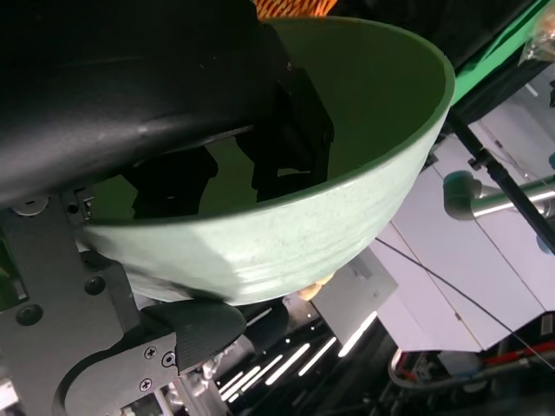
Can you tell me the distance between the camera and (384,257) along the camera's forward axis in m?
2.059

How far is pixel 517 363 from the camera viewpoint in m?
3.442

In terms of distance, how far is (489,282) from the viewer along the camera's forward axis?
1.764 m

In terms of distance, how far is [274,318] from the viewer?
2031mm

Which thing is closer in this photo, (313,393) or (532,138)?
(532,138)

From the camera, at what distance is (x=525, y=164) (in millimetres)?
1558

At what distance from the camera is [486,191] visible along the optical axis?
1322 millimetres

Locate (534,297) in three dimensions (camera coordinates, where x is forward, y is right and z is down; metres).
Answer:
(1.674, 1.256, 0.444)

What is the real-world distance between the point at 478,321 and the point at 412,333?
46.3 centimetres

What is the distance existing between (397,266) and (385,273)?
0.472 m

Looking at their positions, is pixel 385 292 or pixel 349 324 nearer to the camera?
pixel 349 324

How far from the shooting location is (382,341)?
490.1 centimetres

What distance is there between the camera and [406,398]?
408.3 cm

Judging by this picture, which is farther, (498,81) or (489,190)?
(489,190)

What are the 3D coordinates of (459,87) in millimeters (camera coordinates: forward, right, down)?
(705, 369, -255)

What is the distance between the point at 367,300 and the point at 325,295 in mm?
227

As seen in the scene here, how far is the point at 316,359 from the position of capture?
15.874 ft

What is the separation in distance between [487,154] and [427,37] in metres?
0.245

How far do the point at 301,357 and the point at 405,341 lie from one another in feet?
9.736

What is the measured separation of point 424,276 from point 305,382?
11.918ft

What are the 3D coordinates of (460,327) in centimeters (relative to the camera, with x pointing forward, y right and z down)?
(180.3, 94.7, 63.4)

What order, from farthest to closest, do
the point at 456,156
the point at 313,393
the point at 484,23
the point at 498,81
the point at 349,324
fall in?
the point at 313,393, the point at 456,156, the point at 349,324, the point at 498,81, the point at 484,23

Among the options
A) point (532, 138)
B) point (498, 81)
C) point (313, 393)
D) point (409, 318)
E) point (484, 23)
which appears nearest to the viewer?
point (484, 23)
